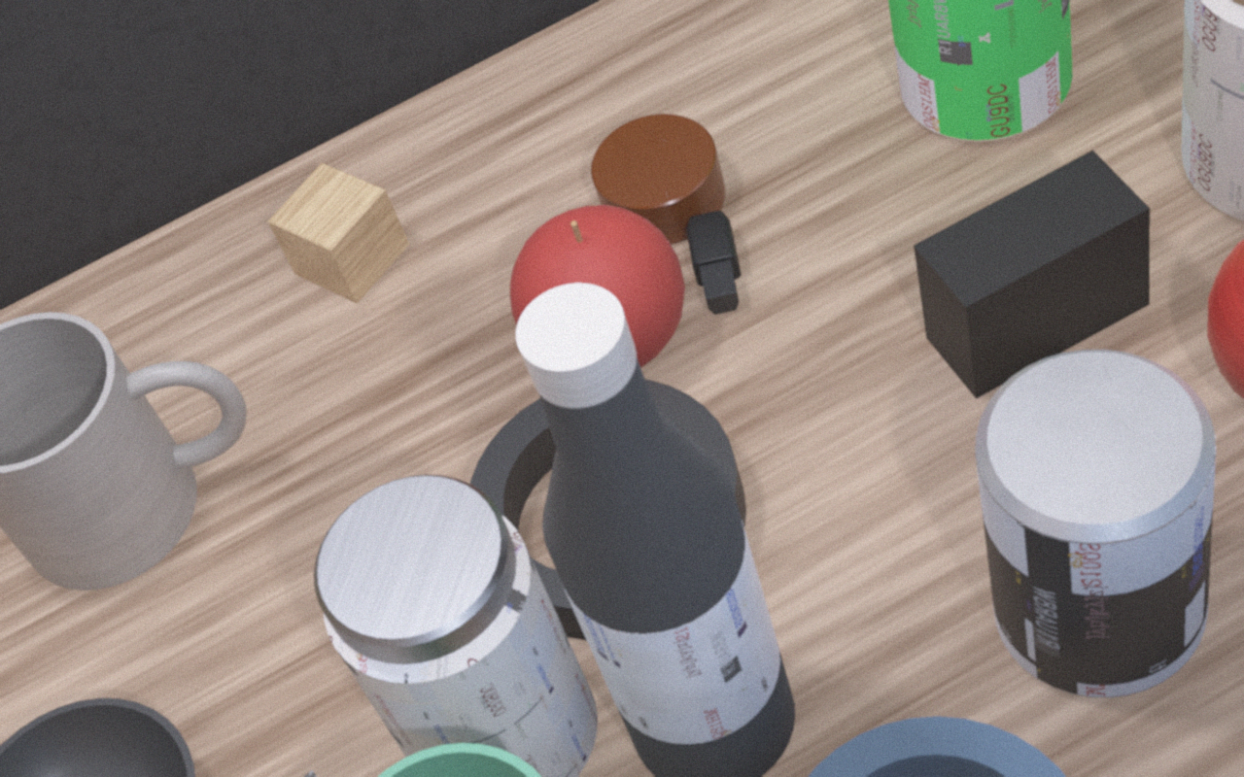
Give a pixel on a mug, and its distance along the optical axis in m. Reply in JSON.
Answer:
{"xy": [109, 465], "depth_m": 0.775}

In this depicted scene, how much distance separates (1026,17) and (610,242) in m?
0.190

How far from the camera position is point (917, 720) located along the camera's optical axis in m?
0.686

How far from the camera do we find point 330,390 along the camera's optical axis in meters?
0.858

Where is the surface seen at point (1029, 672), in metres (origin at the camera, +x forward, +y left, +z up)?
(0.709, -0.143, -0.099)

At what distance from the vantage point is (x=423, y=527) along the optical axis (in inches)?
25.43

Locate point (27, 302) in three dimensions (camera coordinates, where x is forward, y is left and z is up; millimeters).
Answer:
(926, 272, 39)

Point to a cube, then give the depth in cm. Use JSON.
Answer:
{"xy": [339, 232], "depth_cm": 85.9}

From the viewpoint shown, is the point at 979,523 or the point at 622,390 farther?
the point at 979,523

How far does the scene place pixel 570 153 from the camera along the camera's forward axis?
0.911 metres

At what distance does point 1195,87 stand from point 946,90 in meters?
0.108

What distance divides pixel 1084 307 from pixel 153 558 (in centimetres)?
38.3

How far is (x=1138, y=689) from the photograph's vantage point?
695 millimetres

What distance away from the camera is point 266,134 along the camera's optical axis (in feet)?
4.029

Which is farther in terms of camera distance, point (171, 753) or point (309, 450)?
point (309, 450)

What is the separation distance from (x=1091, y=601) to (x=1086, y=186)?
187mm

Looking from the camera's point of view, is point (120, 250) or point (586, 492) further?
point (120, 250)

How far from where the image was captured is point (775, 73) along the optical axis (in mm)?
915

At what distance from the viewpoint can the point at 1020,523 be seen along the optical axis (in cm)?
62.9
